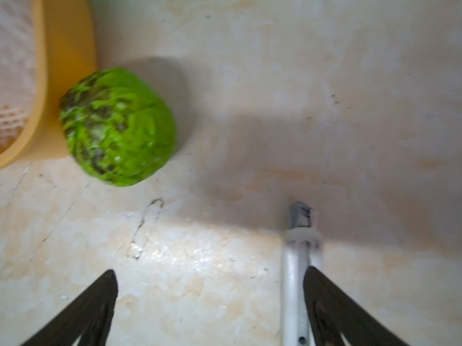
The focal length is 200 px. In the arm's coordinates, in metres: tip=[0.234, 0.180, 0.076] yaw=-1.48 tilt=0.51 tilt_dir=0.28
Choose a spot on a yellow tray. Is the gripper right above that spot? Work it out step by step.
Yellow tray: pixel (62, 18)
Where the gripper would land: (216, 239)
Gap right in the picture ≈ -0.095 m
Gap up in the picture ≈ 0.140 m
Picture right, in the arm's axes = (cos(yaw), sin(yaw)) = (cos(-1.48), sin(-1.48)) = (0.091, -0.996)
Picture up, in the arm's axes = (-sin(yaw), cos(yaw)) = (0.996, 0.091)
Move = gap right × picture right + gap up × picture up = -0.095 × (0.091, -0.996) + 0.140 × (0.996, 0.091) = (0.131, 0.107) m
New position = tip + move = (0.234, 0.180) + (0.131, 0.107) = (0.365, 0.287) m
Distance to move = √(0.131² + 0.107²) = 0.169 m
Lined up (within 0.02 m)? 0.169 ≥ 0.02, so no
